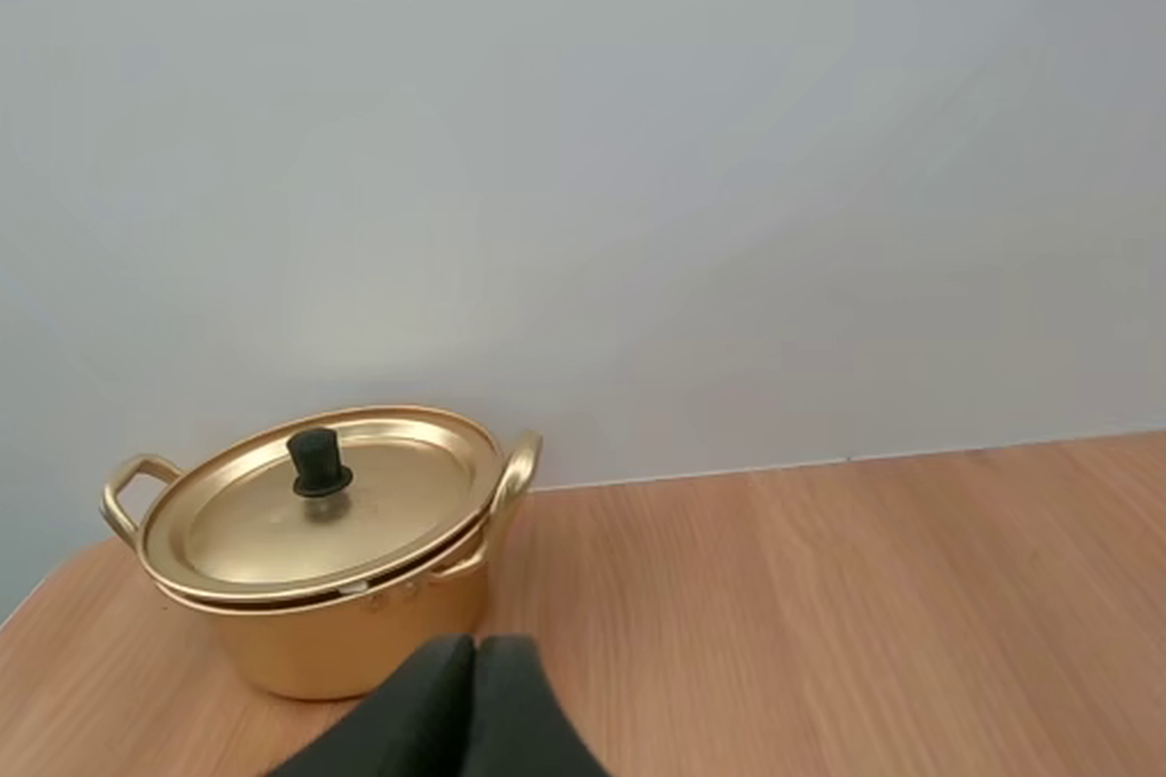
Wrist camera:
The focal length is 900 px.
**What's the span of the gold lid along its longest direction? Reply in plain English.**
Tip to tip, the gold lid measures about 0.164 m.

**Depth of the gold pot from the viewer? Reply in plain English.**
The distance between the lens and the gold pot is 0.374 m.

**Tell me the distance from the camera to the small black knob. Reply in plain English.**
The distance from the camera to the small black knob is 0.403 m.

